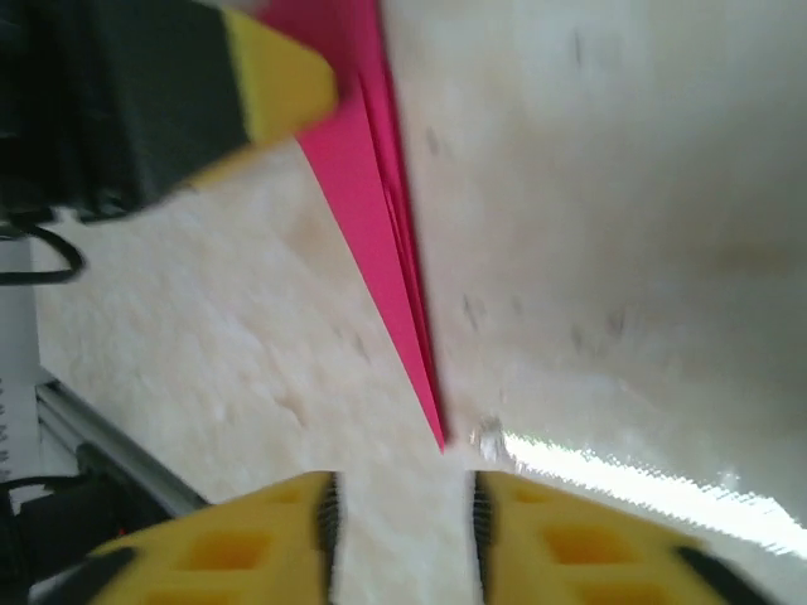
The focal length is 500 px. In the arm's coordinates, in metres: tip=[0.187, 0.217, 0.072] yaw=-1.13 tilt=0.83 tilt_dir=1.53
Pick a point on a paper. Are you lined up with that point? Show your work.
Paper: at (354, 154)
Where the gripper would land if lowered vertically: (566, 414)
Offset right in the picture ≈ -0.084 m
Offset up in the picture ≈ 0.083 m
Picture right, in the arm's axes = (cos(yaw), sin(yaw)) = (cos(-1.13), sin(-1.13)) = (0.427, -0.904)
Picture up, in the arm's axes = (-sin(yaw), cos(yaw)) = (0.904, 0.427)
Move = offset right · picture right + offset up · picture up = -0.084 · (0.427, -0.904) + 0.083 · (0.904, 0.427) = (0.039, 0.111) m
Target = tip + move = (0.187, 0.217) + (0.039, 0.111) = (0.226, 0.328) m
Distance to move = √(0.039² + 0.111²) = 0.118 m
Lined up (within 0.02 m)? 0.118 ≥ 0.02, so no
